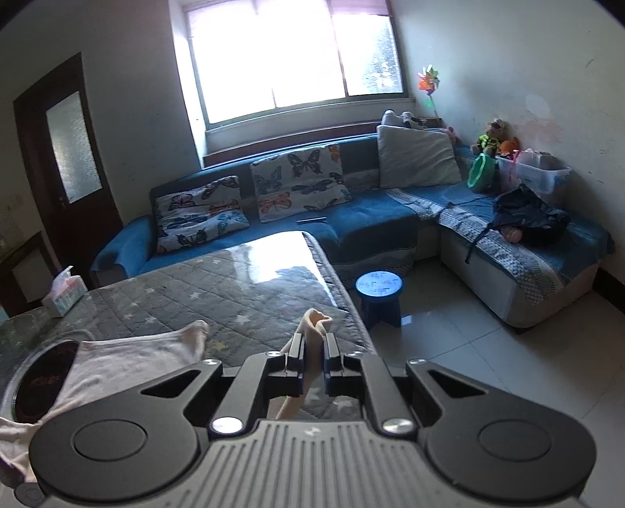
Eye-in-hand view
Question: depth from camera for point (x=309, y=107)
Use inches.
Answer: Somewhere near 93.6 in.

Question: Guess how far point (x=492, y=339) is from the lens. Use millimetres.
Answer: It's roughly 1073 mm from the lens.

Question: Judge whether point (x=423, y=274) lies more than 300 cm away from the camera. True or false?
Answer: false

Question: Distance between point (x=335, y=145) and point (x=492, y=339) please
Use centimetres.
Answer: Approximately 153.0 cm.

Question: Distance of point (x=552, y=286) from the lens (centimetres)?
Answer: About 83.0 cm from the camera.

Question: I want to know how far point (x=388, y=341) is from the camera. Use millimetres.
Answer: It's roughly 1218 mm from the lens.

